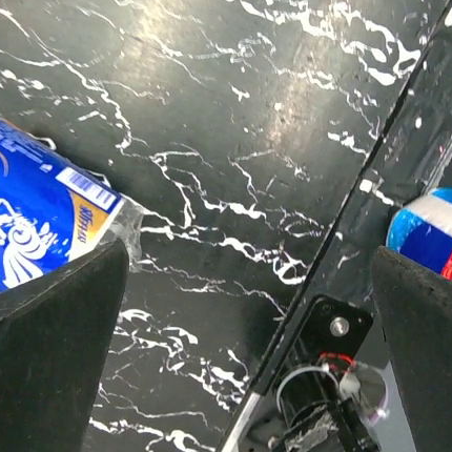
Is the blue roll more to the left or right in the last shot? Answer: left
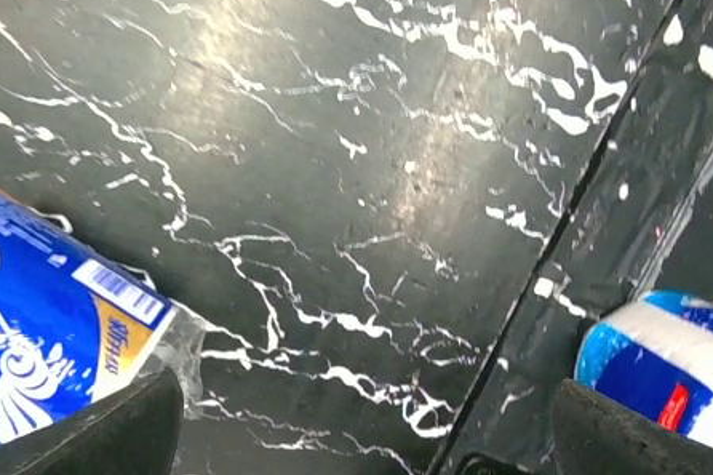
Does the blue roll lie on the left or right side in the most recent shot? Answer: left
